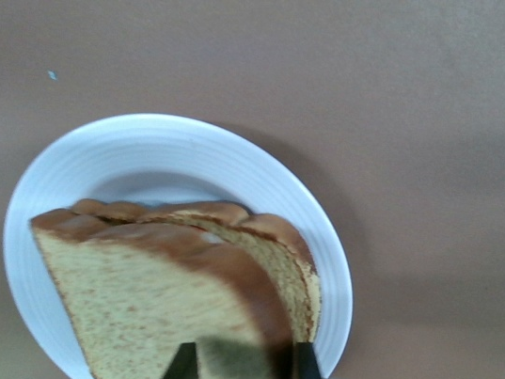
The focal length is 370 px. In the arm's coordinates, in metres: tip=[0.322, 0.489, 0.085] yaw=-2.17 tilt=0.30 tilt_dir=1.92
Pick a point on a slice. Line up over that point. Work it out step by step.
Slice: at (144, 289)
Spot straight below the gripper: (247, 359)
Error right in the image: about -0.048 m
Error up in the image: about 0.029 m
Image right, in the arm's axes = (cos(yaw), sin(yaw)) = (cos(-2.17), sin(-2.17)) = (-0.564, -0.826)
Image up, in the arm's axes = (-sin(yaw), cos(yaw)) = (0.826, -0.564)
Move = error right * image right + error up * image up = -0.048 * (-0.564, -0.826) + 0.029 * (0.826, -0.564) = (0.051, 0.023) m
Target = tip + move = (0.322, 0.489) + (0.051, 0.023) = (0.373, 0.512) m
Length of the move = sqrt(0.051^2 + 0.023^2) = 0.056 m
Already lined up (within 0.02 m)? 0.056 >= 0.02, so no
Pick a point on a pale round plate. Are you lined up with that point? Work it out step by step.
Pale round plate: at (130, 157)
Spot straight below the gripper: (247, 359)
Error right in the image: about -0.073 m
Error up in the image: about 0.081 m
Image right, in the arm's axes = (cos(yaw), sin(yaw)) = (cos(-2.17), sin(-2.17)) = (-0.564, -0.826)
Image up, in the arm's axes = (-sin(yaw), cos(yaw)) = (0.826, -0.564)
Move = error right * image right + error up * image up = -0.073 * (-0.564, -0.826) + 0.081 * (0.826, -0.564) = (0.108, 0.015) m
Target = tip + move = (0.322, 0.489) + (0.108, 0.015) = (0.430, 0.504) m
Length of the move = sqrt(0.108^2 + 0.015^2) = 0.109 m
Lined up (within 0.02 m)? 0.109 >= 0.02, so no
